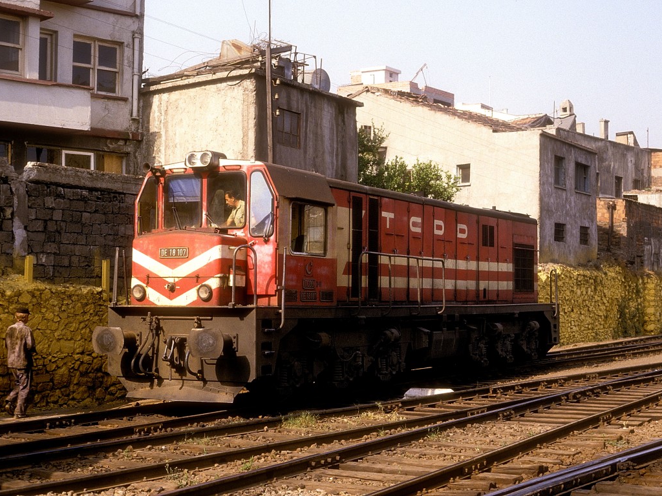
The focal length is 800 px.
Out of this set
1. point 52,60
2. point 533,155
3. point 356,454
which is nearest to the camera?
point 356,454

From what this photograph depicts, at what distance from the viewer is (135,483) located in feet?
22.5

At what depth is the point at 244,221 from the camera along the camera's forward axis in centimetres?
1075

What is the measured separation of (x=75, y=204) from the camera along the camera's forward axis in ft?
41.6

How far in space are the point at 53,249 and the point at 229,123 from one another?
9.72 meters

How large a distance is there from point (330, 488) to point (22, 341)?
18.8 feet

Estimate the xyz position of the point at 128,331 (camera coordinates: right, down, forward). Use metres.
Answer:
(-2.74, 1.13, 10.79)

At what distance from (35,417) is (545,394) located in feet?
25.3

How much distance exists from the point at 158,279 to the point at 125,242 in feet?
8.95

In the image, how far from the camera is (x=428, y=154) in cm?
3319

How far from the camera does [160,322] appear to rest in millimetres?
10577

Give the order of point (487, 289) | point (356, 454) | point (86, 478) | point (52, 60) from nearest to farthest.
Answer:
point (86, 478), point (356, 454), point (487, 289), point (52, 60)

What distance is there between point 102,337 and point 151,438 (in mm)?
2656

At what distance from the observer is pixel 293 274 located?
429 inches

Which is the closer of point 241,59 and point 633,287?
point 241,59

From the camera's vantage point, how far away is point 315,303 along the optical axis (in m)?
11.3

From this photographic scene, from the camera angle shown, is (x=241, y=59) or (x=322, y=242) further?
(x=241, y=59)

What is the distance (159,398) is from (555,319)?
38.3 ft

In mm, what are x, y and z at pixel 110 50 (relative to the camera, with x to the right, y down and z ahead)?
(-5714, -5145, 20752)

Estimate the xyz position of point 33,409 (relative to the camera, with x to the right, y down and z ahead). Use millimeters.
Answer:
(-4259, 2308, 11454)

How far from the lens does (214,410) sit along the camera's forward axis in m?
11.5

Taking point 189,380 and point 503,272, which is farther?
point 503,272

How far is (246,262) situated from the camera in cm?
1075
